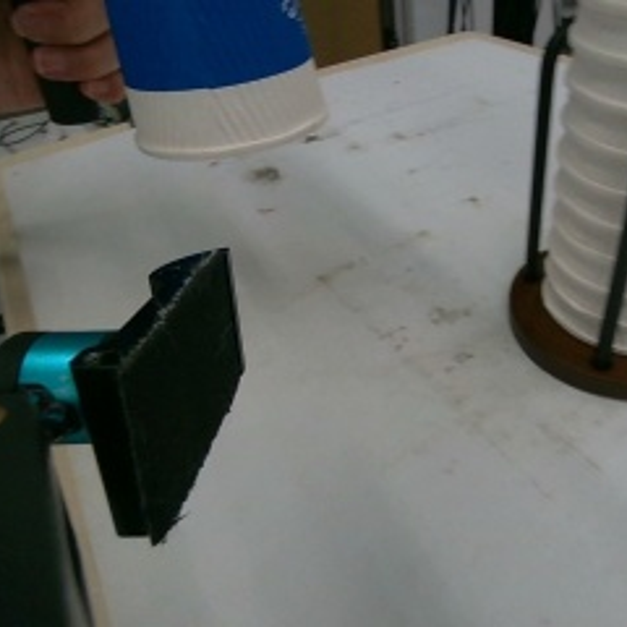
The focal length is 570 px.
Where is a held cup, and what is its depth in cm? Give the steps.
Location: (210, 71)
Edges: (127, 86), (308, 49)
Size in pixels = sqrt((308 - 127)**2 + (86 - 49)**2) = 185 px
True size ~ 6.5 cm
Depth = focal length * true size / size in pixels = 570 * 6.5 / 185 = 20.0 cm
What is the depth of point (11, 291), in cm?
32.6
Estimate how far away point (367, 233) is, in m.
0.35
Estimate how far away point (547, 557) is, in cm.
18.5
